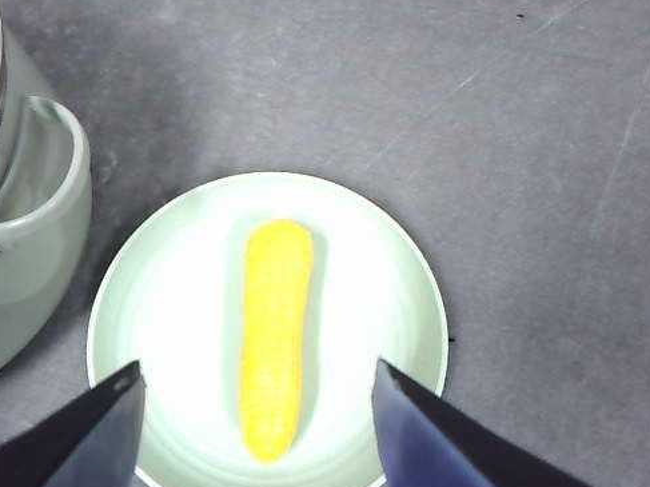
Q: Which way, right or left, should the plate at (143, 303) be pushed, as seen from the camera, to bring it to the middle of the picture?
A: right
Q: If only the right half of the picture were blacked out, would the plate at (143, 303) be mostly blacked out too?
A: no
